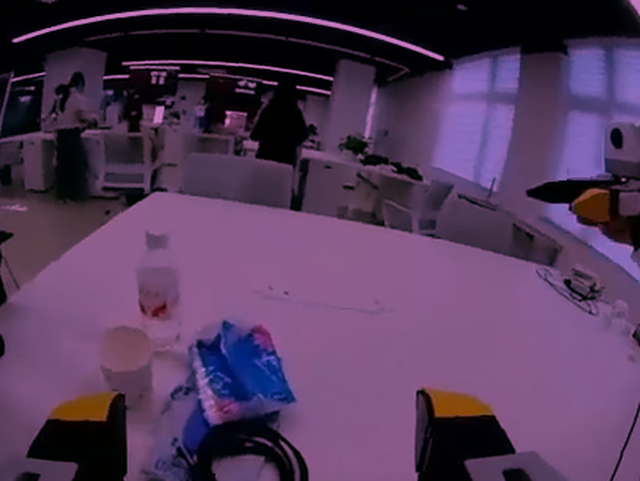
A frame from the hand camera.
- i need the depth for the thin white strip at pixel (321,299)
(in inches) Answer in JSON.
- {"value_in": 24.0}
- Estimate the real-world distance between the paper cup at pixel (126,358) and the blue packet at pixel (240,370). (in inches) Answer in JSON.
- {"value_in": 5.4}
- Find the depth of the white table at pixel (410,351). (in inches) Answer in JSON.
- {"value_in": 20.3}
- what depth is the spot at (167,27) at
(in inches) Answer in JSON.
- {"value_in": 147.4}
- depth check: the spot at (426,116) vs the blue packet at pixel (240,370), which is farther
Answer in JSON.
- {"value": "spot at (426,116)"}
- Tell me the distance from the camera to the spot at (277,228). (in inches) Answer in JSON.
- {"value_in": 37.1}
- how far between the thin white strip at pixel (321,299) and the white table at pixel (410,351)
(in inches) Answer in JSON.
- {"value_in": 8.0}
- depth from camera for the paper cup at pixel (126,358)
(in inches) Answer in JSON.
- {"value_in": 10.0}
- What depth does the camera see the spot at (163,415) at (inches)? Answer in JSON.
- {"value_in": 10.7}
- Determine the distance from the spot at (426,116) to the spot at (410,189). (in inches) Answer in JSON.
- {"value_in": 83.9}
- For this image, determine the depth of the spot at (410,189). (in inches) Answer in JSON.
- {"value_in": 134.2}
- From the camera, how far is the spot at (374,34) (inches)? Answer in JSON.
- {"value_in": 138.6}
